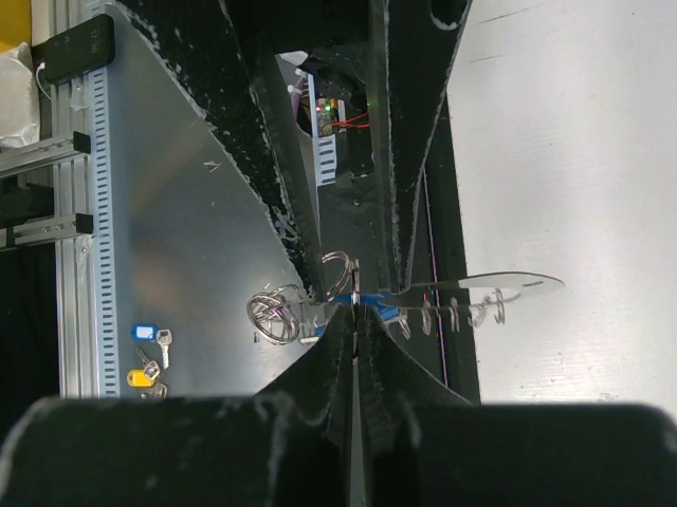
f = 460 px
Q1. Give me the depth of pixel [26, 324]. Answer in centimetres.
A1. 85.3

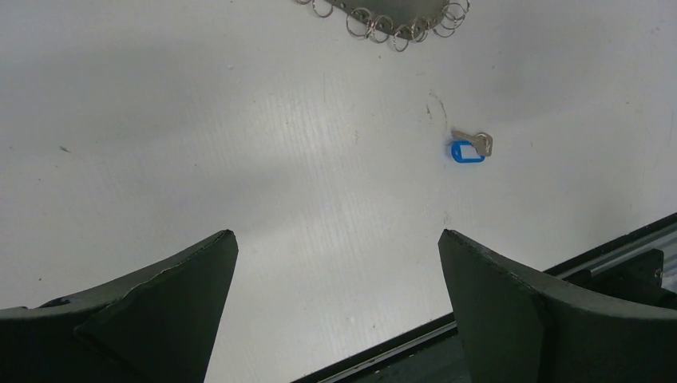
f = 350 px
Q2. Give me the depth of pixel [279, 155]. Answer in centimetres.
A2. 30.1

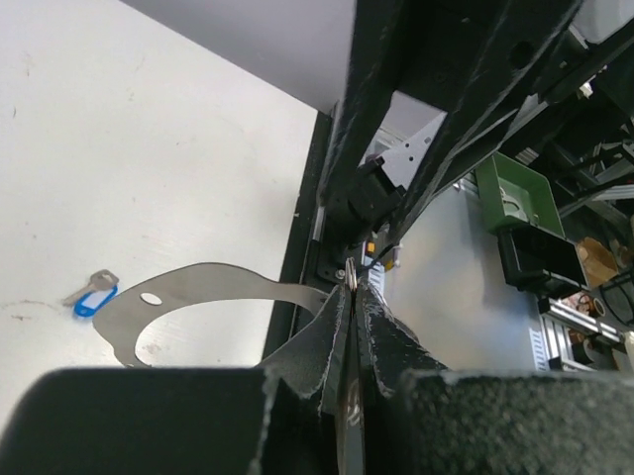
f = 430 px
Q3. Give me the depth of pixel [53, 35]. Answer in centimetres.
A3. 60.1

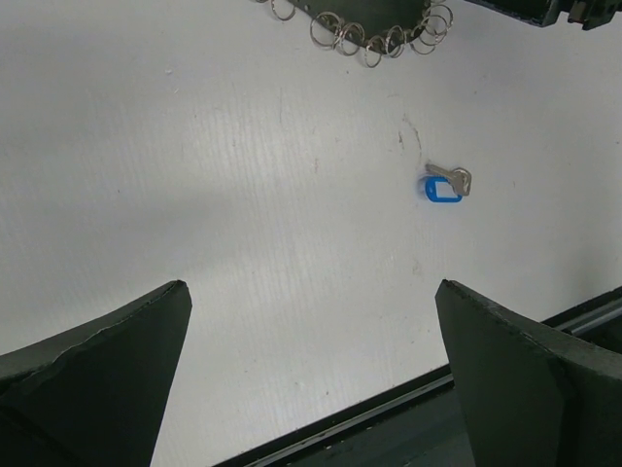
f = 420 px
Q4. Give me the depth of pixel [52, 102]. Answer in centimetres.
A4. 25.4

